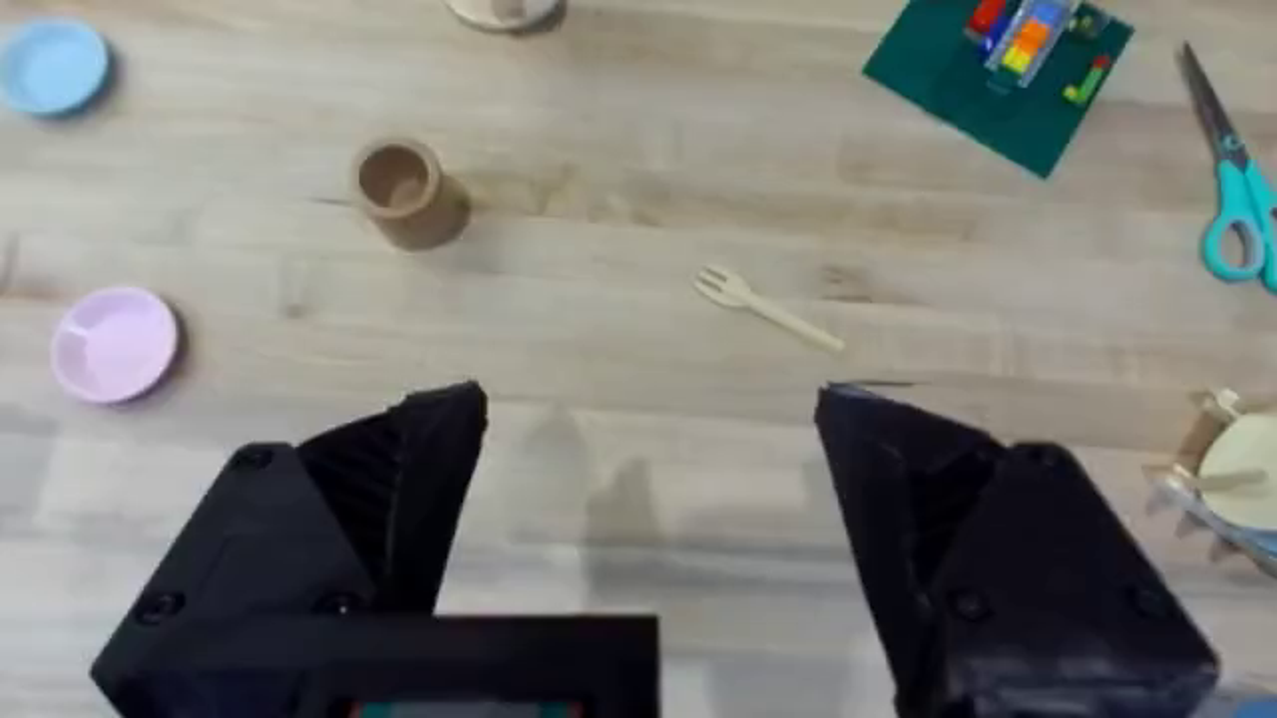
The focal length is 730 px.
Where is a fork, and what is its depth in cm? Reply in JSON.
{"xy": [721, 286], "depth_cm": 51.1}
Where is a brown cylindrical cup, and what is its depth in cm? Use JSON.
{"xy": [410, 198], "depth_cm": 49.8}
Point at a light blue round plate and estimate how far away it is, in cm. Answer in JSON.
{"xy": [54, 58], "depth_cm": 53.5}
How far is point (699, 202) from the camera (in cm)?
52.9
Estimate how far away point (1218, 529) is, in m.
0.478
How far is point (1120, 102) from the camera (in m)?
0.564
